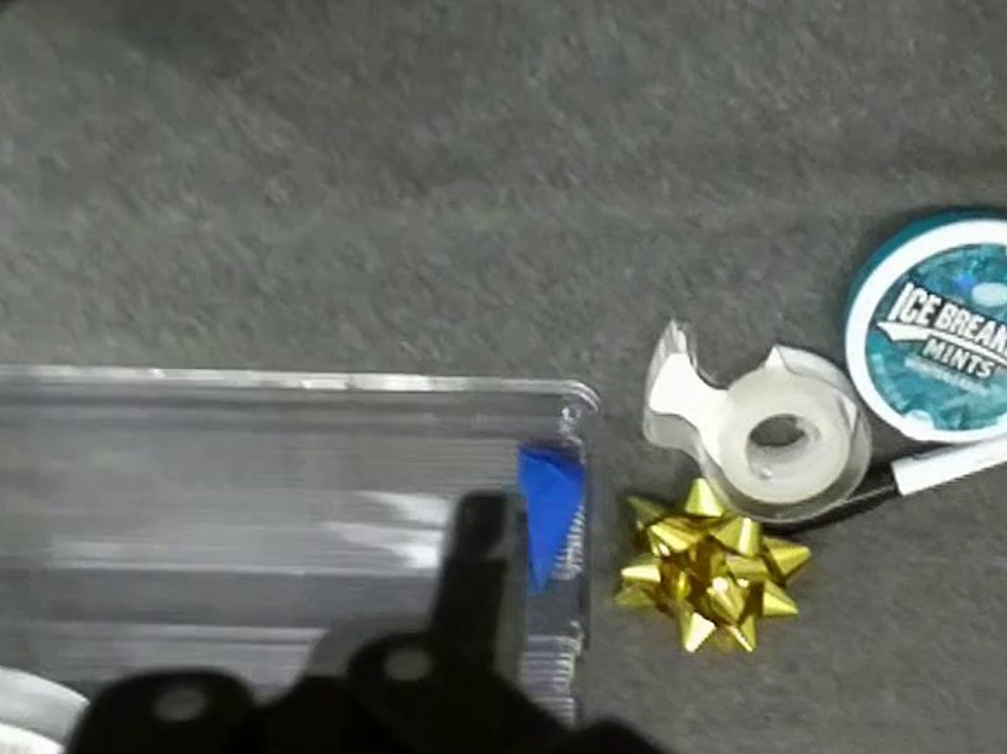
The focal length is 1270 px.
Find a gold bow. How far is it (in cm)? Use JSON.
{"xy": [713, 569], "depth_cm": 46.1}
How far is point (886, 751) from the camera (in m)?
0.524
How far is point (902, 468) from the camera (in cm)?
44.8
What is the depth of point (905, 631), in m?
0.493
